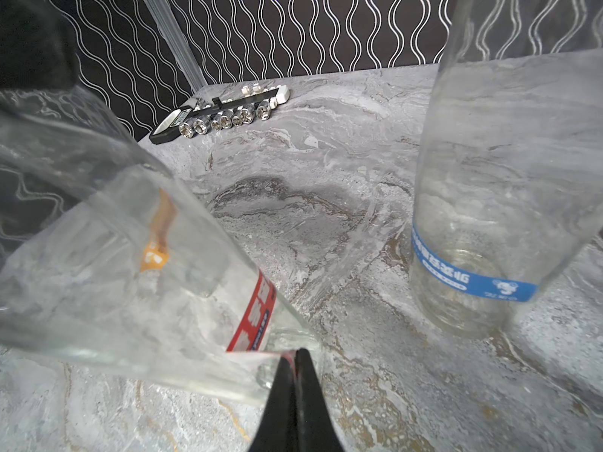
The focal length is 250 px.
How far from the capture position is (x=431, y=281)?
161 mm

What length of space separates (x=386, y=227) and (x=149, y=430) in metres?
0.271

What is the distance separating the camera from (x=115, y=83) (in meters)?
0.600

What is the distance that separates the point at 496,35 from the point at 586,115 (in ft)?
0.110

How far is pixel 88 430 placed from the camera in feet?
0.724

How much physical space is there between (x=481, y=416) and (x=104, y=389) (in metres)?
0.314

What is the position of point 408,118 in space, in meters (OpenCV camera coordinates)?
(0.155, -0.146, 0.369)

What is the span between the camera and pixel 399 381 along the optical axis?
18.5 centimetres

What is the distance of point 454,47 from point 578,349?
19.9cm

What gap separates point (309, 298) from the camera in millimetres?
242

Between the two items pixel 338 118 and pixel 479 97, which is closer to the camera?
pixel 479 97

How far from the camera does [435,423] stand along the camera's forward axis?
16.7 centimetres

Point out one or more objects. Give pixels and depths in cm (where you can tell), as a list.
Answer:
- blue-banded bottle (514, 157): 8.9 cm
- tilted bottle (103, 255)

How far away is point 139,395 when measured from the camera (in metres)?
0.228

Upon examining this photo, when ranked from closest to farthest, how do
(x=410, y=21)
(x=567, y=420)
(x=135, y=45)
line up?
(x=567, y=420) → (x=410, y=21) → (x=135, y=45)

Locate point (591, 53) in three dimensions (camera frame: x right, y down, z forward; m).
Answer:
(0.074, -0.041, 0.065)

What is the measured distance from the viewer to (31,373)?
27.4cm

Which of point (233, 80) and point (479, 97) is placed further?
point (233, 80)
